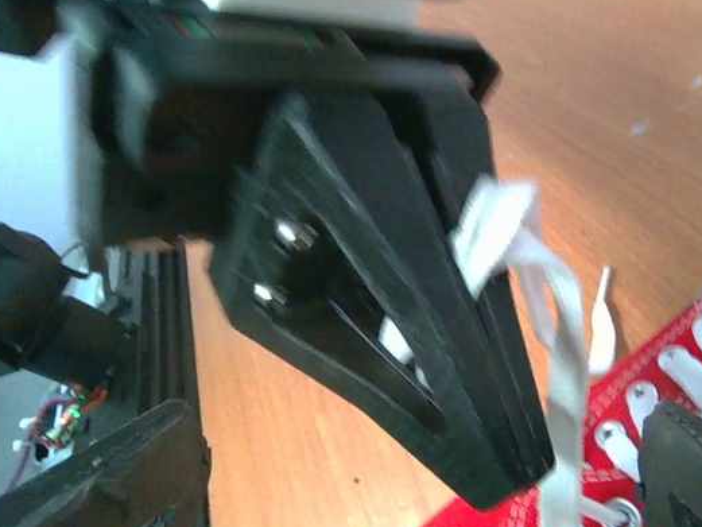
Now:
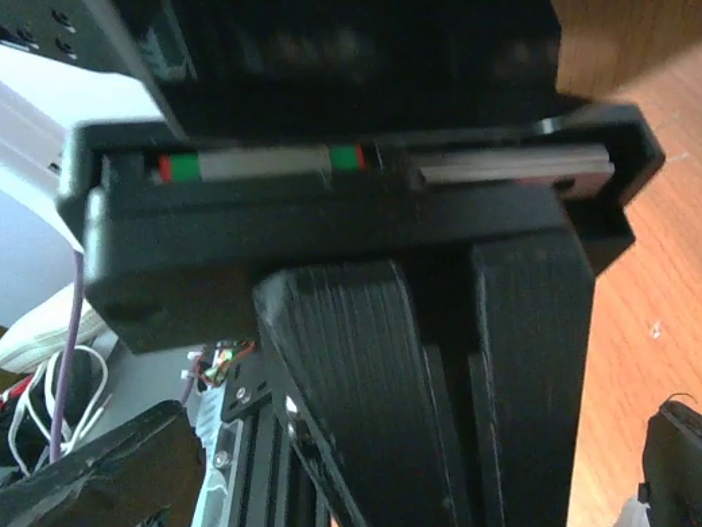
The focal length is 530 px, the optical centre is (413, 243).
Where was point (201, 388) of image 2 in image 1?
[40, 456]
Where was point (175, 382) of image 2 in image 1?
[5, 456]
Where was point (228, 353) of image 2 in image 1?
[72, 411]
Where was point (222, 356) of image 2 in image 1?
[66, 415]
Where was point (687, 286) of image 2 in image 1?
hidden
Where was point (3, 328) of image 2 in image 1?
out of view
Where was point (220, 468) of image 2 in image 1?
out of view
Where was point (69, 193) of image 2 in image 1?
moved
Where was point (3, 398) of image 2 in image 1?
out of view
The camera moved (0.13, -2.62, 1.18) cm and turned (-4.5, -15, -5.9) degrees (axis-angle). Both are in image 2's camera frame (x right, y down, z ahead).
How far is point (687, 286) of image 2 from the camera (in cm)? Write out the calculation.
In image 1: hidden, so can't triangulate
Estimated depth ≈ 23.8 cm
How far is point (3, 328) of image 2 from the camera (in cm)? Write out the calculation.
In image 1: out of view, so can't triangulate
Estimated depth ≈ 81.8 cm
